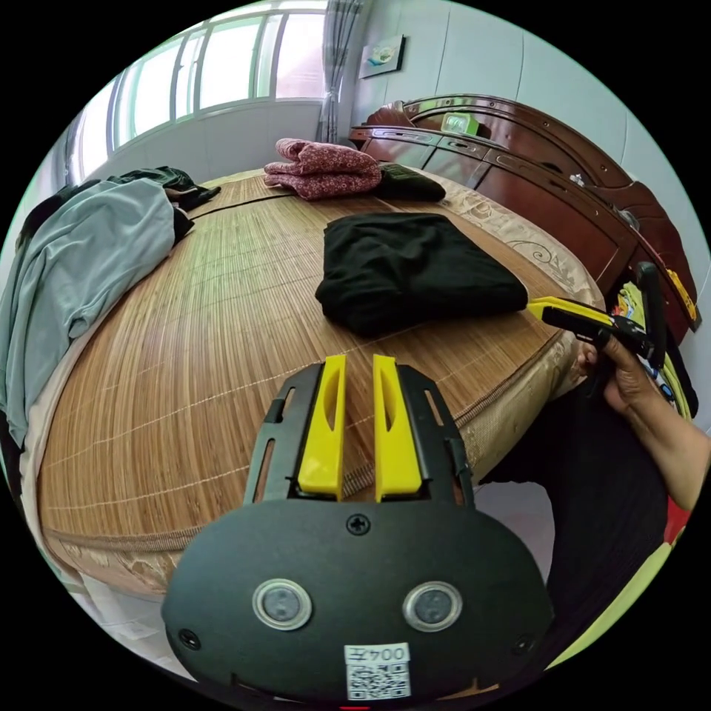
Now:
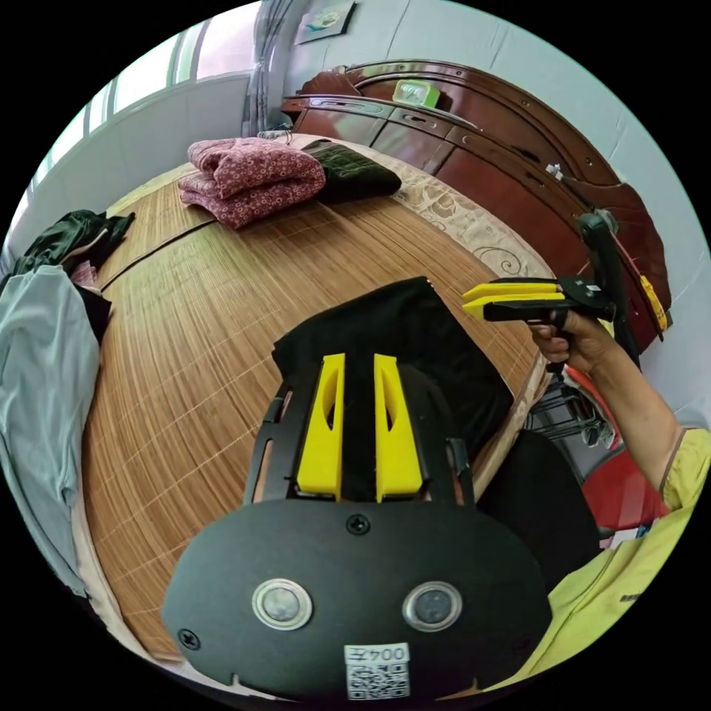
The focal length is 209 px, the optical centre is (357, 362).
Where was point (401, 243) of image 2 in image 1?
hidden
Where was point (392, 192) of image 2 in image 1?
[438, 200]
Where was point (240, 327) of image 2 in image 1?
[299, 238]
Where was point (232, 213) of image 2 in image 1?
[307, 186]
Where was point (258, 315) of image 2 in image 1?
[315, 235]
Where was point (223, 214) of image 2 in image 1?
[300, 185]
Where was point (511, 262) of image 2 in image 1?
[542, 253]
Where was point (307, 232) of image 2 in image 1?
[363, 208]
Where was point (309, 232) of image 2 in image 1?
[365, 208]
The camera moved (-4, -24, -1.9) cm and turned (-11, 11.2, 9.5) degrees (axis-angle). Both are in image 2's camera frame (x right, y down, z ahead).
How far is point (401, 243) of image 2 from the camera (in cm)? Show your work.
Match in image 1: hidden, so can't triangulate
Depth: about 50.1 cm
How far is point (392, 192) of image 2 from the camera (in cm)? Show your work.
Match in image 1: (438, 200)
Lens distortion: too large to triangulate
Depth: about 62.1 cm
